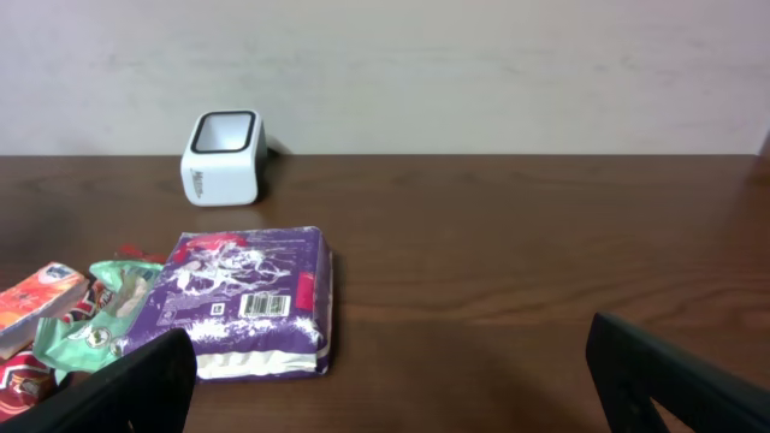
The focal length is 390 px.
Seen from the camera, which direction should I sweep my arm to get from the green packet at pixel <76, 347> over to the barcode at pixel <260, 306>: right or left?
right
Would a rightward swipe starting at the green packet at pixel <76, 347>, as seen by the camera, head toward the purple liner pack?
yes
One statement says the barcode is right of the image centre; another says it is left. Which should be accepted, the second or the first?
the second
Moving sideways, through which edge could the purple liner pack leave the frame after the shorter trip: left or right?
left
